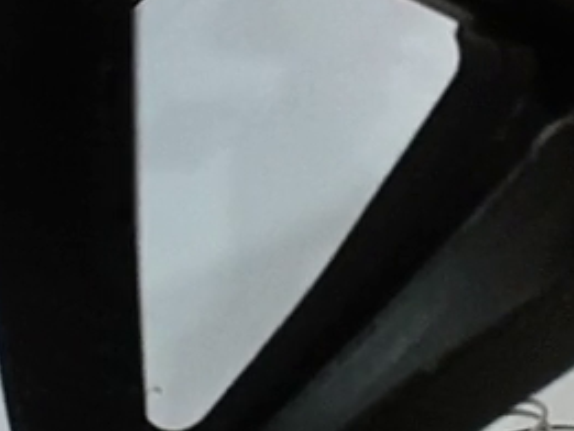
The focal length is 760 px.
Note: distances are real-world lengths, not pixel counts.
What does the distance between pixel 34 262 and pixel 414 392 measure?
0.026 m

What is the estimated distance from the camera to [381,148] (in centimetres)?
48.9

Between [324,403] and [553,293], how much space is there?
2.0cm

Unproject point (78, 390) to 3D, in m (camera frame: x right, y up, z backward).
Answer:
(-0.013, -0.011, -0.046)

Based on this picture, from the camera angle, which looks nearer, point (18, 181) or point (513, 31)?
point (18, 181)

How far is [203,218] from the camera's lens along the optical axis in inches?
19.29

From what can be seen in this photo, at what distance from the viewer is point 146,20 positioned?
0.692 meters

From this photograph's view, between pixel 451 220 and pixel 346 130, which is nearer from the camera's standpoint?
pixel 451 220

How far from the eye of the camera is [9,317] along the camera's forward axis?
0.043 metres

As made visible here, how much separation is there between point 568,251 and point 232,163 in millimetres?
477

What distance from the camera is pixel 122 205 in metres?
0.040

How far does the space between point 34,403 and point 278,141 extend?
480 mm

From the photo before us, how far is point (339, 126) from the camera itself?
515mm

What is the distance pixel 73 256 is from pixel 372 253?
30 mm

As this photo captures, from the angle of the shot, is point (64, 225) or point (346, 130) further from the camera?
point (346, 130)

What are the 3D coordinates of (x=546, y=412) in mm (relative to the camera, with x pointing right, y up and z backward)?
(125, -95, -340)

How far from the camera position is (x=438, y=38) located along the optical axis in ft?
1.815

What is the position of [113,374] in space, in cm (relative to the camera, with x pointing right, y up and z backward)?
(-1.1, -1.0, -4.6)

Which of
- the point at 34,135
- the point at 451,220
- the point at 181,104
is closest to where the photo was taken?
the point at 34,135

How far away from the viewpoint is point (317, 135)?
0.514 meters

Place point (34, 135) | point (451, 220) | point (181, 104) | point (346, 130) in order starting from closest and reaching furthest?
point (34, 135) < point (451, 220) < point (346, 130) < point (181, 104)

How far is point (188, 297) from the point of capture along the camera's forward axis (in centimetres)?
44.8
